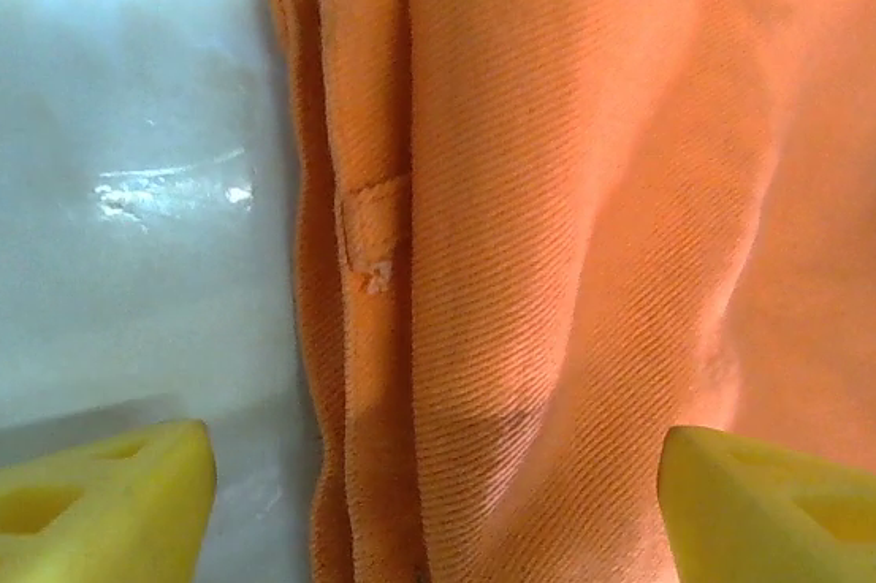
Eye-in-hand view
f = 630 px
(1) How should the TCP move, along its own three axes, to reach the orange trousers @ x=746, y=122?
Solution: right 6.9 cm, up 3.2 cm and forward 6.5 cm
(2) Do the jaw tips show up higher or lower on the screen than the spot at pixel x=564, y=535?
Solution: higher
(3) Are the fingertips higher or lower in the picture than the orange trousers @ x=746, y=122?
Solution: lower
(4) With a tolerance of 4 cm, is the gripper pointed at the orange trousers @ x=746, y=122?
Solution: nope
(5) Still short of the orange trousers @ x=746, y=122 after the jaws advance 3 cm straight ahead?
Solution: yep
